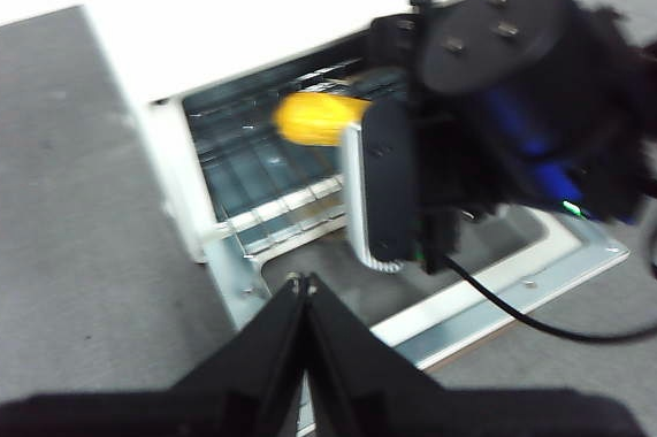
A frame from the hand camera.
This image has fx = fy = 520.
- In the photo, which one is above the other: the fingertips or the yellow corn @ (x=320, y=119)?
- the yellow corn @ (x=320, y=119)
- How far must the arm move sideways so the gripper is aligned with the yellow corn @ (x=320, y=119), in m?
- 0.011 m right
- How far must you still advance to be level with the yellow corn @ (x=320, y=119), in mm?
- 285 mm
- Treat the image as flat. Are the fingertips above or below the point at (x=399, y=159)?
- below
